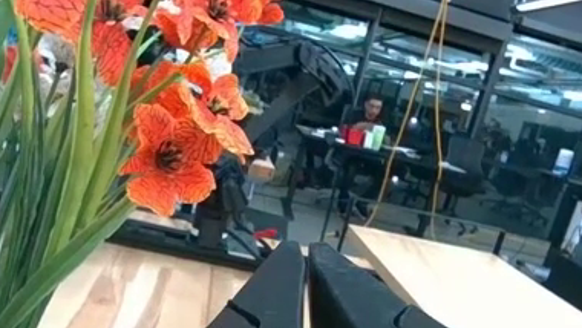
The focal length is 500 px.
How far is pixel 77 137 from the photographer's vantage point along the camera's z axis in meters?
0.15

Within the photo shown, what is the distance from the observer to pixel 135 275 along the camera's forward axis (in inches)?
24.95

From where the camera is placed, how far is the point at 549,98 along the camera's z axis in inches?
171.90

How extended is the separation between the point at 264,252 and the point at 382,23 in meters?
3.67

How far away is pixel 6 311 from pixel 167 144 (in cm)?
7.8

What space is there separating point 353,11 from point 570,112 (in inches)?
81.71

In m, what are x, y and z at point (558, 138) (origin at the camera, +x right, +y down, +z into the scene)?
(2.294, -0.215, 4.397)

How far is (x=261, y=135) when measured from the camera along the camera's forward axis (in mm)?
779

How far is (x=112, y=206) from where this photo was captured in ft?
0.52

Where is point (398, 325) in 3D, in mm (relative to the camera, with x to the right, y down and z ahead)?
(15, 22, 69)

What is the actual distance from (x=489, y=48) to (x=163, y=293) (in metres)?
4.21

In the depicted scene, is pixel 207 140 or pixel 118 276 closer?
pixel 207 140

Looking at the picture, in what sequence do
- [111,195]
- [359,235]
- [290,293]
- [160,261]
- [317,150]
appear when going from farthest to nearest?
[317,150] > [160,261] > [359,235] > [111,195] > [290,293]

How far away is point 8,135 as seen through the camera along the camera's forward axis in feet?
0.62

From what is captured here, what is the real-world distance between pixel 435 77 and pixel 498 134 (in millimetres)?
743

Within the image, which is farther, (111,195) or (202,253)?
(202,253)

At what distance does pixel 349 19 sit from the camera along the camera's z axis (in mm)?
4110

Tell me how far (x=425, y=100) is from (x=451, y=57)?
0.41 metres

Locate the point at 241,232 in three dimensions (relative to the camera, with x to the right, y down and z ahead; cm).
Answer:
(-8.3, 11.2, 81.6)

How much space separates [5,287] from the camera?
0.17 meters

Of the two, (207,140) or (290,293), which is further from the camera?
(207,140)

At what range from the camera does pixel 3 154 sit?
0.19 metres

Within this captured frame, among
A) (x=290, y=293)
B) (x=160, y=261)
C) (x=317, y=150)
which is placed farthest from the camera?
(x=317, y=150)
